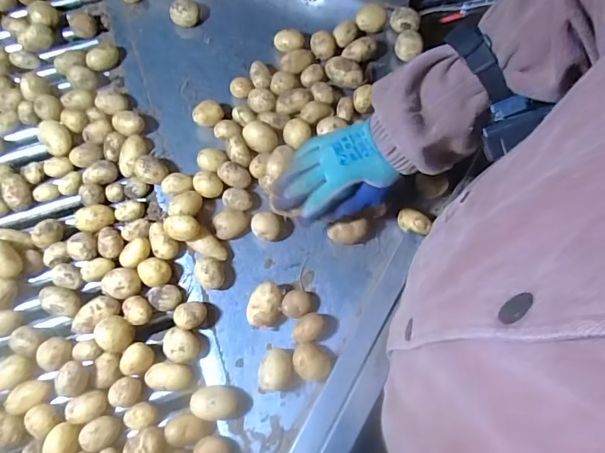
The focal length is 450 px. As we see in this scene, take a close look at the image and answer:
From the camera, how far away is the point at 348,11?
2.290 ft

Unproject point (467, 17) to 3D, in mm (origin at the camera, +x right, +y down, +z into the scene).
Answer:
(259, -330, 716)

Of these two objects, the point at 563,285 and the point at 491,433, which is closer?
the point at 563,285

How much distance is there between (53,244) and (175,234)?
159mm

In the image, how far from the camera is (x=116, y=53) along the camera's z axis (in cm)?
63.3

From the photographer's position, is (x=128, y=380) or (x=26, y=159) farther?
(x=26, y=159)

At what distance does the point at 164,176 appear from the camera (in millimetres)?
575

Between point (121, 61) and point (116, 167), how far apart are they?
0.580 ft

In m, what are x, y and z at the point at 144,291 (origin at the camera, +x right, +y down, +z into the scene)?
(-0.194, 0.079, 0.538)

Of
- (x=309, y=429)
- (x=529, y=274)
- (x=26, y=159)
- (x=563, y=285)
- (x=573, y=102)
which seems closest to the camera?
(x=563, y=285)

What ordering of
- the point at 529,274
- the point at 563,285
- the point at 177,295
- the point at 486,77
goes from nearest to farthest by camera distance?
1. the point at 563,285
2. the point at 529,274
3. the point at 486,77
4. the point at 177,295

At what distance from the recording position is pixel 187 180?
568 mm

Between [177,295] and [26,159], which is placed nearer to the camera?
[177,295]

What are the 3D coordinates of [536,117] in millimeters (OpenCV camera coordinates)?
(203, -95, 398)

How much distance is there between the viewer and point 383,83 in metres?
0.446

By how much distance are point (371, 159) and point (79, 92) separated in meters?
0.426

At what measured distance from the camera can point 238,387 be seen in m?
0.512

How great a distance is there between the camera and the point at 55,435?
0.468 metres

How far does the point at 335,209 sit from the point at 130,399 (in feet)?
1.016

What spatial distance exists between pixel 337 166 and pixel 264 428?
30.3 centimetres

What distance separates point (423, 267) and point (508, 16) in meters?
0.222

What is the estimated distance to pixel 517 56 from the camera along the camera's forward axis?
379mm

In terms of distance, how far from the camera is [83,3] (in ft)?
2.251
